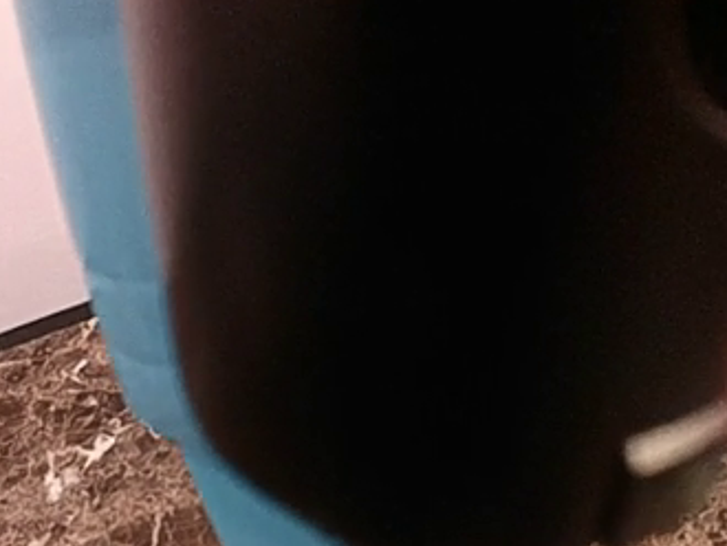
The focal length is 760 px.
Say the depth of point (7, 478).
Roughly 31 centimetres

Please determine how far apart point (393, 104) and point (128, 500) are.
Roughly 31 centimetres

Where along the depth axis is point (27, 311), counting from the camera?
Roughly 41 centimetres

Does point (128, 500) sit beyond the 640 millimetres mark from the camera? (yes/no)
No

